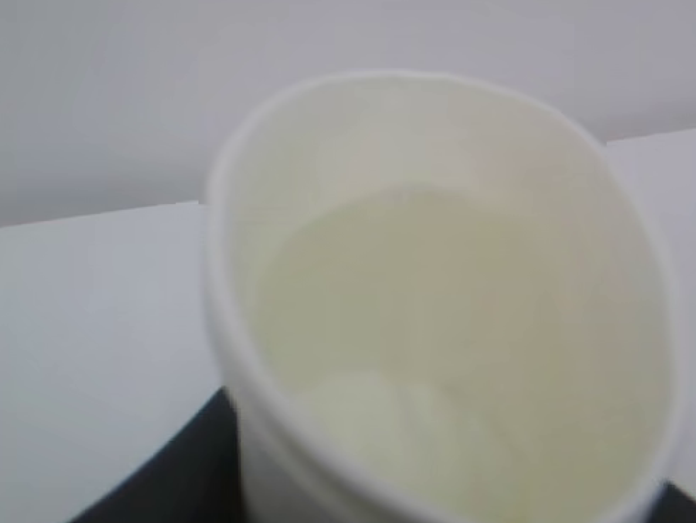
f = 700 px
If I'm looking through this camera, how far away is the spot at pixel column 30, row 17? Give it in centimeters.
Looks like 24.6 centimeters.
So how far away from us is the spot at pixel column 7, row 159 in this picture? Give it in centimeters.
27.7 centimeters.
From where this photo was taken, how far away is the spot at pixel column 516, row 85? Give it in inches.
Its depth is about 12.2 inches.
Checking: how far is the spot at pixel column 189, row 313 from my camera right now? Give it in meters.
Its depth is about 0.228 meters.
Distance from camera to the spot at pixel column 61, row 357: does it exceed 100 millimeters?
yes
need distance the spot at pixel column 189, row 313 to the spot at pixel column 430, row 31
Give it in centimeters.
Best guess: 15.0 centimeters.
